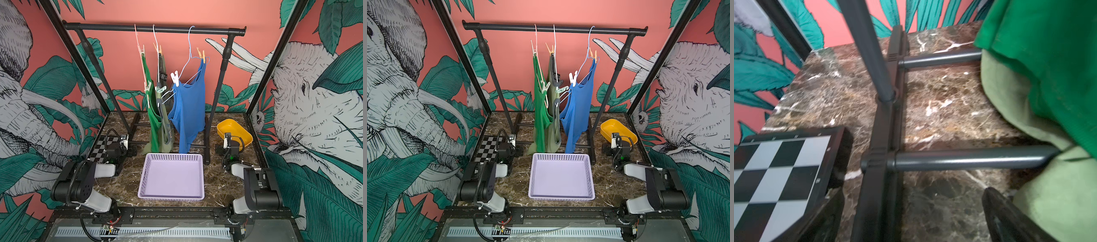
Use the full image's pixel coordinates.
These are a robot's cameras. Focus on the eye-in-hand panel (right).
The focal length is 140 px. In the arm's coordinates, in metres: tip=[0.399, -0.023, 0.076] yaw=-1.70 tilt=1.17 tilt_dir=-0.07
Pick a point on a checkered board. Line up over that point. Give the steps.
Checkered board: at (767, 172)
Where the gripper would land: (920, 209)
Error right in the image ≈ -0.167 m
Error up in the image ≈ 0.032 m
Image right, in the arm's axes = (cos(yaw), sin(yaw)) = (cos(-1.70), sin(-1.70)) = (-0.129, -0.992)
Image up, in the arm's axes = (-sin(yaw), cos(yaw)) = (0.992, -0.129)
Move = error right × image right + error up × image up = -0.167 × (-0.129, -0.992) + 0.032 × (0.992, -0.129) = (0.053, 0.162) m
New position = tip + move = (0.399, -0.023) + (0.053, 0.162) = (0.452, 0.139) m
Length of the move = √(0.053² + 0.162²) = 0.170 m
Already lined up (within 0.02 m)? 0.170 ≥ 0.02, so no
